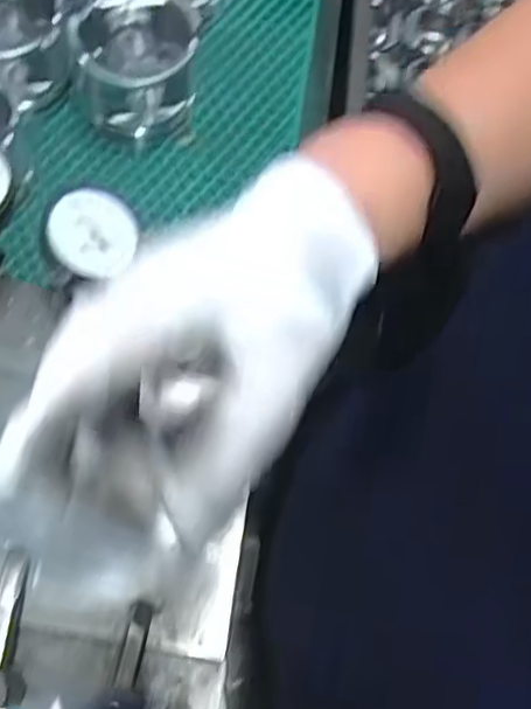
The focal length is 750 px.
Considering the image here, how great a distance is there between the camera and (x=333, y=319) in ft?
0.855

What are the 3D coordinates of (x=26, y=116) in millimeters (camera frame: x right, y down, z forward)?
(-208, -204, 654)

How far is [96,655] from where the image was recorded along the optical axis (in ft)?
1.203

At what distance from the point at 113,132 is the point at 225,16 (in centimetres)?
19.4

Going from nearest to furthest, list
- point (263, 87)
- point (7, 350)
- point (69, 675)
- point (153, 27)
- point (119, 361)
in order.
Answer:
point (119, 361)
point (69, 675)
point (7, 350)
point (153, 27)
point (263, 87)

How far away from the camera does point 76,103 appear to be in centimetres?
64.5

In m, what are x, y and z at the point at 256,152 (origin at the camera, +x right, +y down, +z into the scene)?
(-0.010, -0.174, 0.680)

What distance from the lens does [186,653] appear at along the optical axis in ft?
1.201

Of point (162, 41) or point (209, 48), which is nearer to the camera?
point (162, 41)

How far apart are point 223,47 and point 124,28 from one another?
0.438ft

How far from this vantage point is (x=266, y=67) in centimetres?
73.5

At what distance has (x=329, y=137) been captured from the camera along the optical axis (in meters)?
0.311

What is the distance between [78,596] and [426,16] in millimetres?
1507

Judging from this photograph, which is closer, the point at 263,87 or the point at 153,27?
the point at 153,27

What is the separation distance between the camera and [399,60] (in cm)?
146.9

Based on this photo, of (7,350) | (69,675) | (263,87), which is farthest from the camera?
(263,87)

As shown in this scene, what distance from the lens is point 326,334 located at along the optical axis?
0.257 meters

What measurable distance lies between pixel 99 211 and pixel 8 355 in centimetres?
9.5

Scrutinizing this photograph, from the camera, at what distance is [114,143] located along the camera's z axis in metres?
0.653

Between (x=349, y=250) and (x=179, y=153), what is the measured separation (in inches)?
16.79

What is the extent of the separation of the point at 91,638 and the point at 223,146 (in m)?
0.457

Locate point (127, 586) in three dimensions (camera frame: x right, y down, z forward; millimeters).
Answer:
(-72, 122, 376)

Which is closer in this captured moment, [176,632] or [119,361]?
[119,361]
